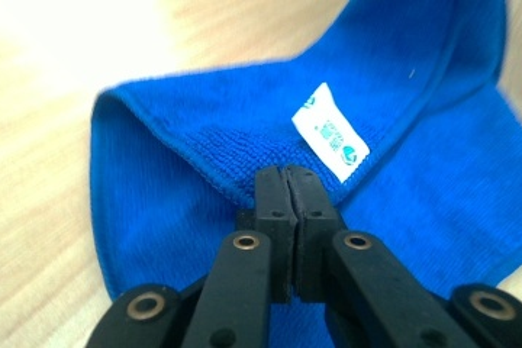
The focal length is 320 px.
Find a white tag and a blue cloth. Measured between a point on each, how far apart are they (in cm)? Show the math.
White tag: at (335, 141), depth: about 13.6 cm
Blue cloth: at (450, 192), depth: about 14.8 cm
Offset in the image plane: about 6.2 cm
Depth offset = 14.8 - 13.6 = 1.2 cm
Distance = sqrt(offset in the image plane^2 + depth offset^2) = sqrt(6.2^2 + 1.2^2) = 6.3 cm
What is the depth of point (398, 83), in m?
0.180
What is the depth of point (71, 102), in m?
0.169
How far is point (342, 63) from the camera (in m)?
0.191
